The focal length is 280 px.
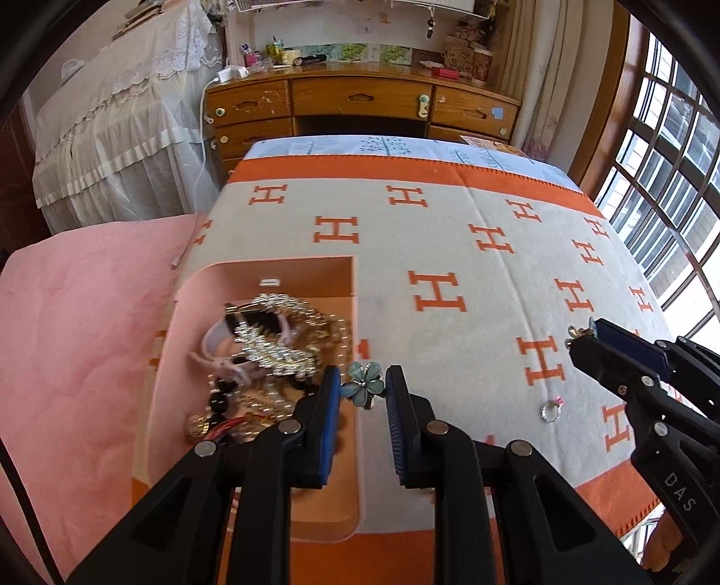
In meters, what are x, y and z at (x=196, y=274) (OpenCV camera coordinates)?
(-0.121, -0.024, 0.182)

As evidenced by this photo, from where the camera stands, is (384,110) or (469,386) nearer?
(469,386)

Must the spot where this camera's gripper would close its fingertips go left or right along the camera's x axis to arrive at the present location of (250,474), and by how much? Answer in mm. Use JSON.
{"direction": "left", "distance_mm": 27}

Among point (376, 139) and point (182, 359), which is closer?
point (182, 359)

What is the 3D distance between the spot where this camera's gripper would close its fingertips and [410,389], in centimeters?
7.3

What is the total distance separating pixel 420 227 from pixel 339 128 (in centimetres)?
86.2

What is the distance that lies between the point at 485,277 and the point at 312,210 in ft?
0.658

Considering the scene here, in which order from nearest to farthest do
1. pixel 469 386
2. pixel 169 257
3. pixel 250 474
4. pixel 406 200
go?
1. pixel 250 474
2. pixel 469 386
3. pixel 406 200
4. pixel 169 257

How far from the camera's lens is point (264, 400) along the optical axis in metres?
0.171

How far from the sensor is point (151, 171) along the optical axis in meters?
0.843

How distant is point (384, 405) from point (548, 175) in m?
0.551

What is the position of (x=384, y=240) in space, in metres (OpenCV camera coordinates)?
(0.026, -0.066, 0.274)

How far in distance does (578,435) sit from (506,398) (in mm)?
84

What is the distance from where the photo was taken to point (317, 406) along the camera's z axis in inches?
3.54

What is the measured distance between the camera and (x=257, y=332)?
0.164 m

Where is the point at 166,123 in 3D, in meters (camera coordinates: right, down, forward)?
(-0.731, -0.696, 0.688)

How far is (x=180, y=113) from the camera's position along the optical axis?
0.716m

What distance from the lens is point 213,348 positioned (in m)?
0.185

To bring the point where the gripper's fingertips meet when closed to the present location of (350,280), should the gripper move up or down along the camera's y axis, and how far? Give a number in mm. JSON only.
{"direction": "up", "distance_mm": 54}

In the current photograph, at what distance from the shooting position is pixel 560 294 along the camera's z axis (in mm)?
243

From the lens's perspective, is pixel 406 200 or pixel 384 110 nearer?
pixel 406 200

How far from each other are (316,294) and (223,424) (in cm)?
12.4

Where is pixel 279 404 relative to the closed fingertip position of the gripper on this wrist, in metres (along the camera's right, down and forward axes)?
(-0.052, 0.030, 0.037)

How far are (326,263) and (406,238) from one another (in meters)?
0.115

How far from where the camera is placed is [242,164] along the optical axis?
37.7 cm

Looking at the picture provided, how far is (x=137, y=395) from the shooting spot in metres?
0.289

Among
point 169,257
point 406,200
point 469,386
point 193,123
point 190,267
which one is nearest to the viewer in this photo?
point 469,386
